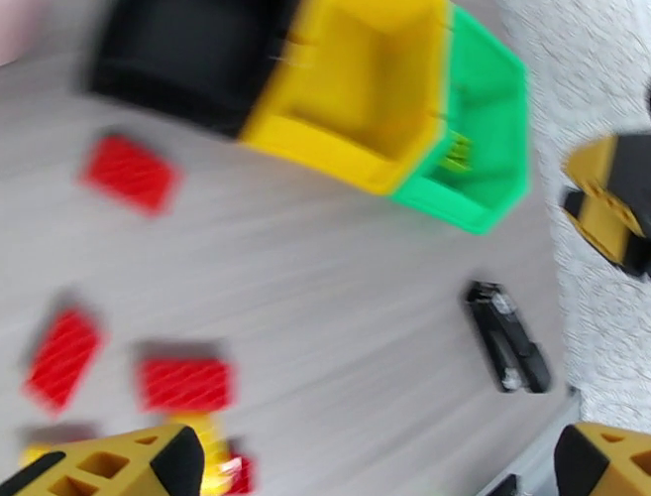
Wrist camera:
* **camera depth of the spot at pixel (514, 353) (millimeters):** 397
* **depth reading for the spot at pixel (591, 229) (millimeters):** 253
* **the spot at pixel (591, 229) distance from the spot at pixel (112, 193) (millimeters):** 329
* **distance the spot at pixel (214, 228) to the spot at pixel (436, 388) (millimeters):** 260
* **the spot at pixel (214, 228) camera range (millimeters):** 282
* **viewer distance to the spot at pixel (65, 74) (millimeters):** 223
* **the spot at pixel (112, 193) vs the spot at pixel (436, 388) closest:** spot at pixel (112, 193)
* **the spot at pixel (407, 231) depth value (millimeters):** 374
